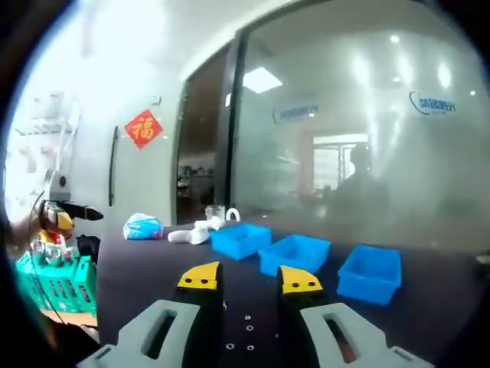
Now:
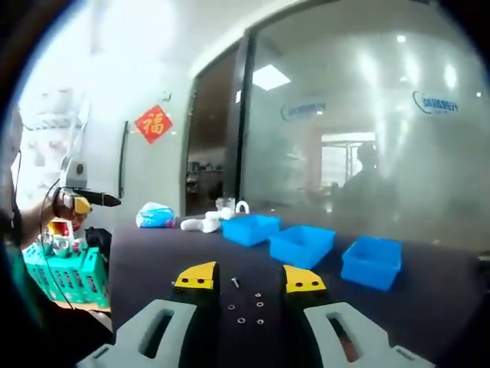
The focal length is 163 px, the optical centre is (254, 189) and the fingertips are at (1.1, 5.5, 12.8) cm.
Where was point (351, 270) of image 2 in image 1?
[348, 286]
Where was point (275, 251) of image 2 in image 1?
[266, 265]
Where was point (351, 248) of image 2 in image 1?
[347, 261]
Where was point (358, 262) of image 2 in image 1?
[355, 277]
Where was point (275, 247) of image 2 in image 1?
[266, 261]
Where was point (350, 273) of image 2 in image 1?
[346, 289]
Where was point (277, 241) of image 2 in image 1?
[269, 255]
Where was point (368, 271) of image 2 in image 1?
[366, 287]
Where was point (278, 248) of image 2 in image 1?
[269, 263]
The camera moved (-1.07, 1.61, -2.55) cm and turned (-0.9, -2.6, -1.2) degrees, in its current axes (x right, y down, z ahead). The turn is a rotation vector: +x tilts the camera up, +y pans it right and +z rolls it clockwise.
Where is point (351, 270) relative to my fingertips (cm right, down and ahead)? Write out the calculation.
Match in image 1: (348, 286)
Lens distortion: too large to triangulate
Depth by eye ~ 23.3 cm
Right of the camera ~ 18.0 cm
Down from the camera ~ 14.9 cm
Offset = (right, down, depth) - fingertips = (18.0, 14.9, 23.3) - (1.1, 5.5, 12.8) = (16.9, 9.4, 10.5) cm
Is that point where the fingertips would close? no
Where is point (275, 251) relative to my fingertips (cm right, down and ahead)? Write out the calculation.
Match in image 1: (266, 265)
Lens distortion: too large to triangulate
Depth by eye ~ 35.0 cm
Right of the camera ~ 4.8 cm
Down from the camera ~ 14.0 cm
Offset = (right, down, depth) - fingertips = (4.8, 14.0, 35.0) - (1.1, 5.5, 12.8) = (3.7, 8.5, 22.2) cm
Is that point where the fingertips would close? no
